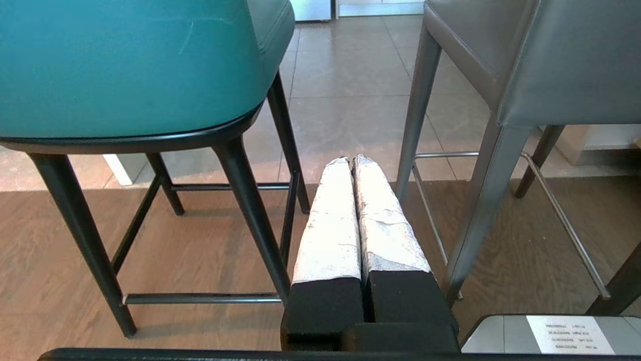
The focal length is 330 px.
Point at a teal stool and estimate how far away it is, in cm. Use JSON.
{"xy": [125, 65], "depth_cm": 29.8}
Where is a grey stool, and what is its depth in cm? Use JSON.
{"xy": [566, 60], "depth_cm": 33.9}
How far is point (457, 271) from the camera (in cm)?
59.4
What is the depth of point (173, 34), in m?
0.28
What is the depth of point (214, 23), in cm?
29.7
